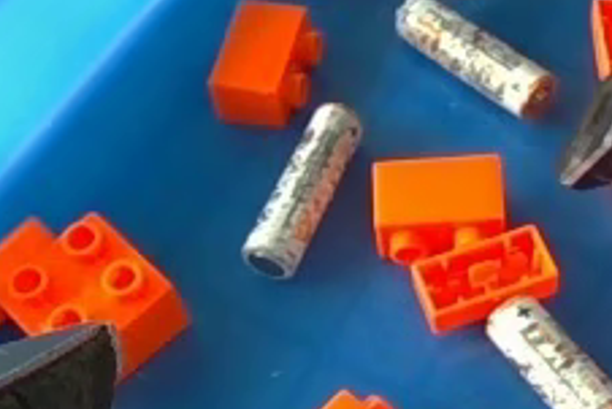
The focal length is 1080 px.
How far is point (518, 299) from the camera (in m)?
0.236
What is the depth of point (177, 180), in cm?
27.6
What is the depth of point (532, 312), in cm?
23.2
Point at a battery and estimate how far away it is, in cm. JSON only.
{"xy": [442, 33], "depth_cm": 27.9}
